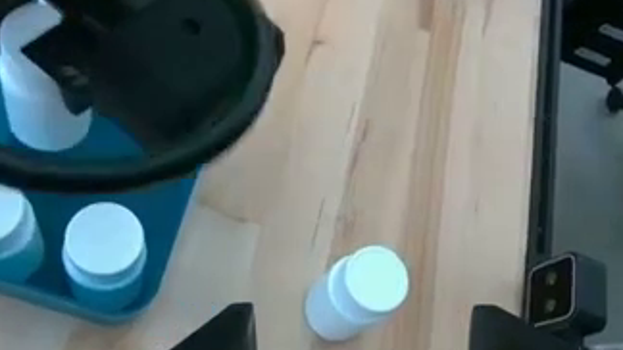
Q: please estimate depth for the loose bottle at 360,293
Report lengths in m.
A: 0.317 m
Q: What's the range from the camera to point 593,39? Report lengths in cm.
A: 76.2 cm
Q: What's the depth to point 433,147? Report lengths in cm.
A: 46.0 cm
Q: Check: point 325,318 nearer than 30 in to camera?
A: yes
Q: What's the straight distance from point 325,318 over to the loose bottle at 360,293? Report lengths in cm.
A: 4.4 cm
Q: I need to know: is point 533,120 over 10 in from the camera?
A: yes
